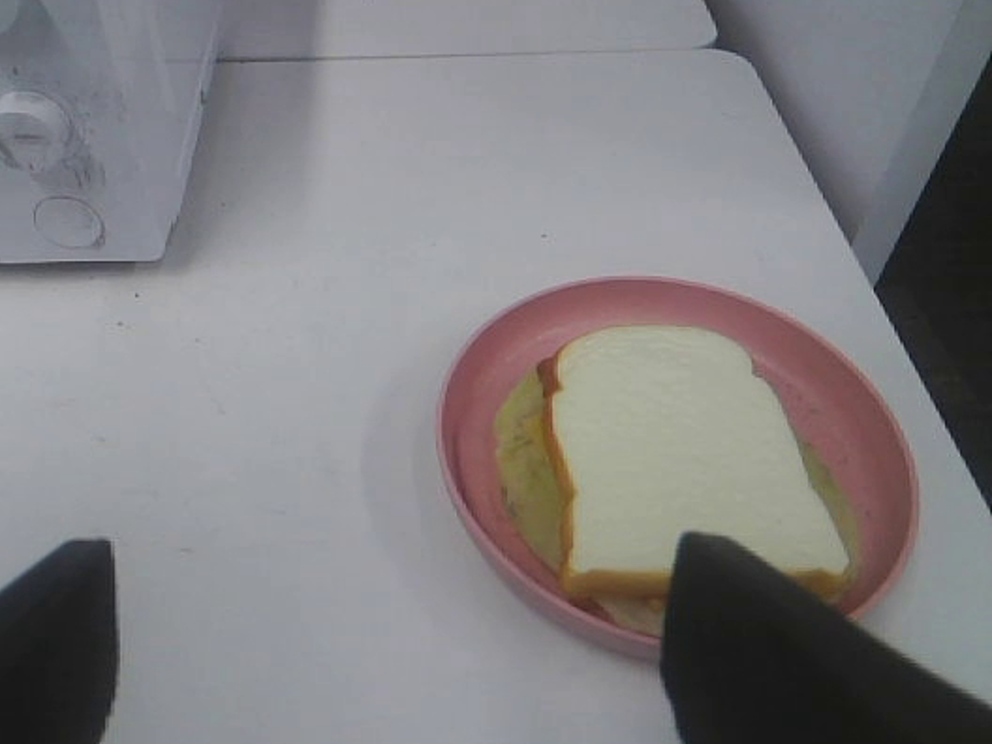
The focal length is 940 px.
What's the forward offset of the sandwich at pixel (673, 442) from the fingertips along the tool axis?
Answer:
About 254 millimeters.
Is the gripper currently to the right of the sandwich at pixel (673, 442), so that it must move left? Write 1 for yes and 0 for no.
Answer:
0
